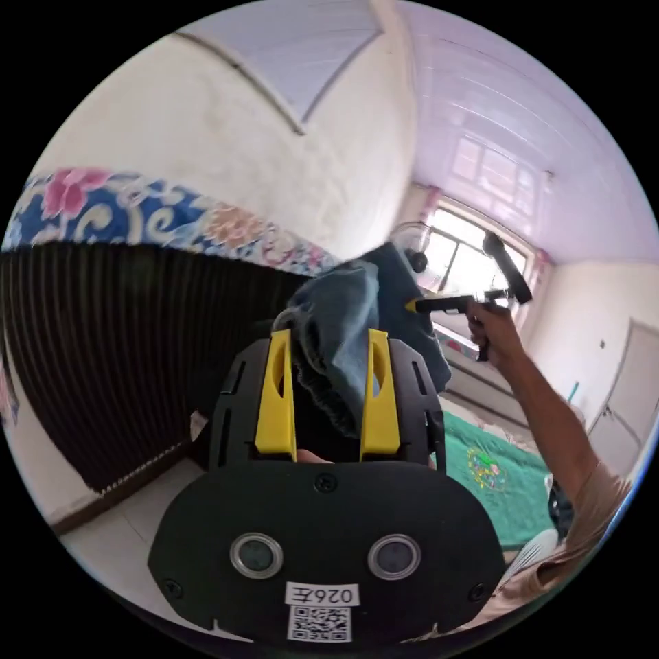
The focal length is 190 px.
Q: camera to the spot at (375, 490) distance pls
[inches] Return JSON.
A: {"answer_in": 1.8}
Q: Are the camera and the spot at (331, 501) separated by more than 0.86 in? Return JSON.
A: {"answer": true}
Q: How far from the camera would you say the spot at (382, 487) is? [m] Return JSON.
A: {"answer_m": 0.045}
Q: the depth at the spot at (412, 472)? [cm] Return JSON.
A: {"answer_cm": 4.8}
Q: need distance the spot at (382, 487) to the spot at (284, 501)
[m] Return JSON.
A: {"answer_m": 0.029}
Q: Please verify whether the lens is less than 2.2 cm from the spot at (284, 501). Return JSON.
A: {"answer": false}
